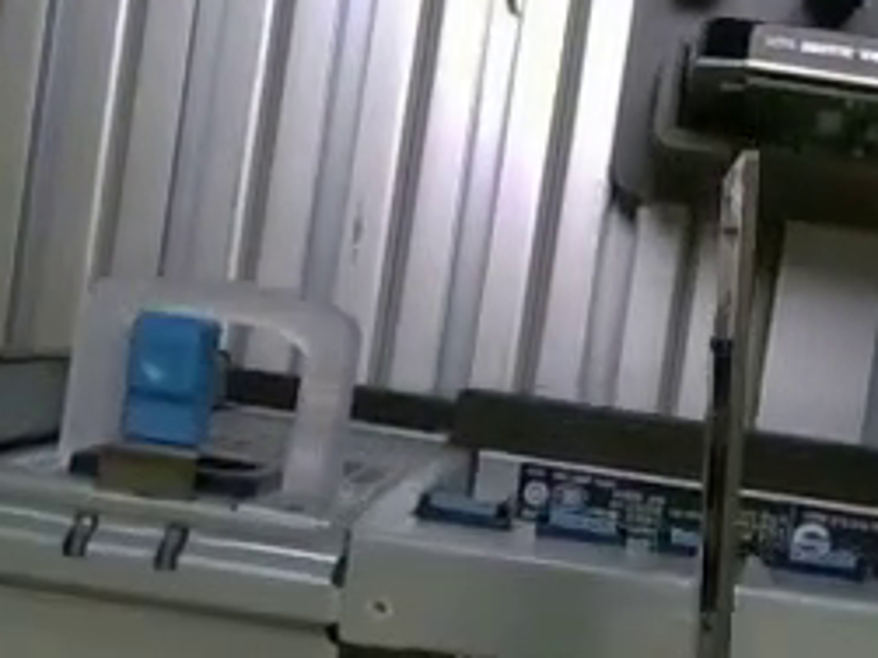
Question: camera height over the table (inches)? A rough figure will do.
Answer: 15 inches

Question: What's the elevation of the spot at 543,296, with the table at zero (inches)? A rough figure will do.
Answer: 0 inches

